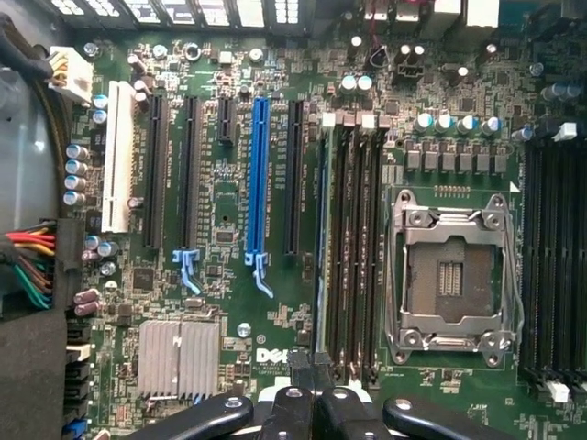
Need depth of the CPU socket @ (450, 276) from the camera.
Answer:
As far as I can tell, the CPU socket @ (450, 276) is 21.5 cm from the camera.
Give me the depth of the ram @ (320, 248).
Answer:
In camera coordinates, the ram @ (320, 248) has a depth of 20.2 cm.
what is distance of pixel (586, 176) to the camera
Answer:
Pixel (586, 176) appears at a camera distance of 21.5 cm.
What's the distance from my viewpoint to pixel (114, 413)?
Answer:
As far as I can tell, pixel (114, 413) is 21.4 cm from the camera.
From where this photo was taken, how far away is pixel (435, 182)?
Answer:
The distance from the camera to pixel (435, 182) is 21.8 cm.
